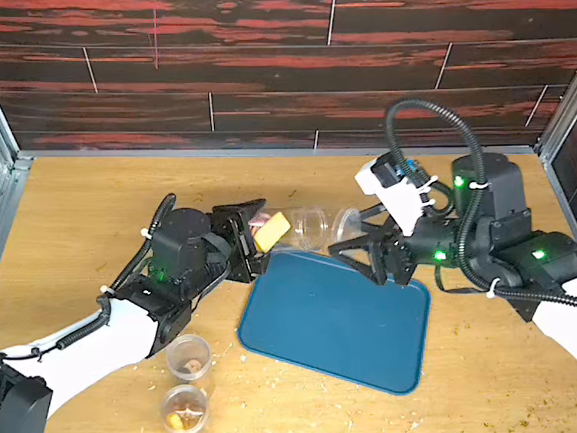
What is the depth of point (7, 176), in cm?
124.2
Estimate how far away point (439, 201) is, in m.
0.637
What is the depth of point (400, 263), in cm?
64.3
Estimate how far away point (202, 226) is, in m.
0.666
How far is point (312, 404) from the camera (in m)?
0.884
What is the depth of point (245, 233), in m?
0.758
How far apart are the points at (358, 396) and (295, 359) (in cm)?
11.3
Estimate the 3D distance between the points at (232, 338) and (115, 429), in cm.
23.1
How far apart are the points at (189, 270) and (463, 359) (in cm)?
52.7
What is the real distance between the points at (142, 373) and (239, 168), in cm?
48.2
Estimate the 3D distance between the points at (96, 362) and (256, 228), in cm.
31.7
